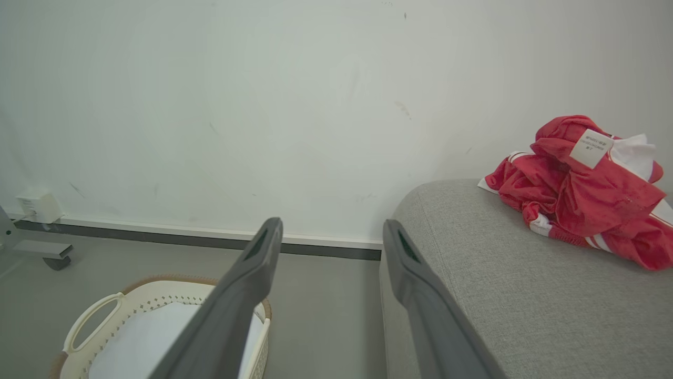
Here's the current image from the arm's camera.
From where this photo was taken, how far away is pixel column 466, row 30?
around 456 millimetres
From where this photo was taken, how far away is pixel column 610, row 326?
around 202 millimetres
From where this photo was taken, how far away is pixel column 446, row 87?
around 511 millimetres
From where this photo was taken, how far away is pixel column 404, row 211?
around 458 millimetres
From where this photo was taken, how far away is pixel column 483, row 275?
around 271 millimetres
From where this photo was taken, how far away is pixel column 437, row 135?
around 564 millimetres
